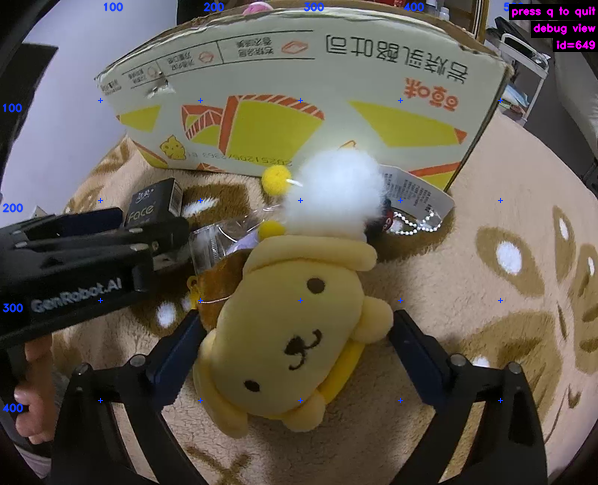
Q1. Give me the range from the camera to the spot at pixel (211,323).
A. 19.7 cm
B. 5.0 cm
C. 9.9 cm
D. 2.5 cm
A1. C

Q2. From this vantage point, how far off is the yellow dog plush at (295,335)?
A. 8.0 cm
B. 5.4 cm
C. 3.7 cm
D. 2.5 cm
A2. A

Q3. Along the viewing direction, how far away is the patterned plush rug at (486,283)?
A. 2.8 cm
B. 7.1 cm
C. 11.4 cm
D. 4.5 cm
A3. C

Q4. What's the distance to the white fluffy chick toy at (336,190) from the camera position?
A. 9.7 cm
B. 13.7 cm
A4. A

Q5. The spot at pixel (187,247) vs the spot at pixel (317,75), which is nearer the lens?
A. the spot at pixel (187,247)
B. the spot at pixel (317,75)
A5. B

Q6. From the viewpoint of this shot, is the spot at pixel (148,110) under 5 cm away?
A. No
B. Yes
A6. A

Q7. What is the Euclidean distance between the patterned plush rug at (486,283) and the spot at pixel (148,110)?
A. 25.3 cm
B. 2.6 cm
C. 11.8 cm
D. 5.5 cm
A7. A

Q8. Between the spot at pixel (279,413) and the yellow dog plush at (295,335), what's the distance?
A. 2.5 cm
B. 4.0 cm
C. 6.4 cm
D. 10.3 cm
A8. B

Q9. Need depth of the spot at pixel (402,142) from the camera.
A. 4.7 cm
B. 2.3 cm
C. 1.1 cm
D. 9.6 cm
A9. D

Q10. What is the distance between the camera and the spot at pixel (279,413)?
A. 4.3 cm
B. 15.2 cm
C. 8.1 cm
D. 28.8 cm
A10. C

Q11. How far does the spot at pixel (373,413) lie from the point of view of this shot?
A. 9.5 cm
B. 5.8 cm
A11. A

